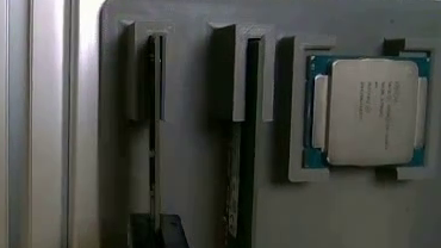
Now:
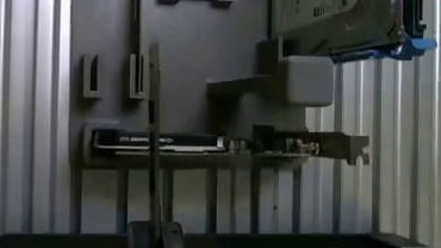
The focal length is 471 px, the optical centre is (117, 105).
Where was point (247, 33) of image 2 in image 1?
[439, 229]
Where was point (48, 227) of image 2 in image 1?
out of view
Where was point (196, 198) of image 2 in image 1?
out of view
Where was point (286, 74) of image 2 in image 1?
out of view
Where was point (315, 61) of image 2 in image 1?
out of view
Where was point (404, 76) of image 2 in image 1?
out of view
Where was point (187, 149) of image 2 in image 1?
out of view
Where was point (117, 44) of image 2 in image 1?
out of view
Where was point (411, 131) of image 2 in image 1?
out of view
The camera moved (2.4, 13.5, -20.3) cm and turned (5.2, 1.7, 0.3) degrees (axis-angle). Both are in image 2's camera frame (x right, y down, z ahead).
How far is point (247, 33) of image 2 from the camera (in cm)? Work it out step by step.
In image 1: (439, 229)
Lens distortion: too large to triangulate
Depth: about 40.7 cm
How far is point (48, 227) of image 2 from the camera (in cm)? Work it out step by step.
In image 1: out of view, so can't triangulate
Depth: about 39.3 cm
